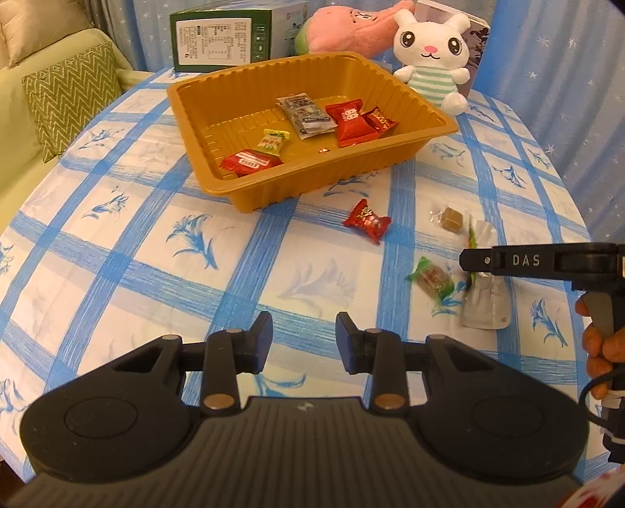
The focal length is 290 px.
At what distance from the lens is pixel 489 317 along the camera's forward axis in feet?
0.672

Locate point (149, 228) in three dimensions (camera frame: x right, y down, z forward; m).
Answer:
(-0.147, -0.018, 0.246)

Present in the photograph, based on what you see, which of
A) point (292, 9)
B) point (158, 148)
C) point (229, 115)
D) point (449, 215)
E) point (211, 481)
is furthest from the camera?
point (292, 9)

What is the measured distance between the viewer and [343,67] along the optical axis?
0.365m

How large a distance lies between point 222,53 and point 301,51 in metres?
0.147

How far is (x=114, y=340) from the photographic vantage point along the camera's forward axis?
7.16 inches

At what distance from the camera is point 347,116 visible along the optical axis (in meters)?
0.320

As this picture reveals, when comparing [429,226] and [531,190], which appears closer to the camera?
[429,226]

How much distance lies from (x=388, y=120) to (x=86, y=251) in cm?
37.3

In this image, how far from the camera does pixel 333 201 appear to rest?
0.281 meters

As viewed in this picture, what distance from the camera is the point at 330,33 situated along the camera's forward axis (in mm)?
400

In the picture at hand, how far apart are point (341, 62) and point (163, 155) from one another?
27.7 cm

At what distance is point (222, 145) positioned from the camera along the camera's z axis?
0.317m

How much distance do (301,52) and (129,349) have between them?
54.1cm

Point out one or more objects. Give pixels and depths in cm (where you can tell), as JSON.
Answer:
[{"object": "pink plush", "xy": [344, 27], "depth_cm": 40.5}, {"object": "orange tray", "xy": [219, 97], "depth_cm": 31.9}, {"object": "zigzag cushion", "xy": [70, 93]}, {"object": "silver packet", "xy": [484, 308], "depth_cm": 20.7}, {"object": "green box", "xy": [219, 37], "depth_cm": 39.5}, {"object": "green-wrapped candy", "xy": [431, 279], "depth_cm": 22.0}]

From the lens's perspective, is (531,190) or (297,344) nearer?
(297,344)

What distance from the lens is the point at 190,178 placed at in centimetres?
28.6

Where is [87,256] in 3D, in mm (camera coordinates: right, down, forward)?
(-207, 9, 221)
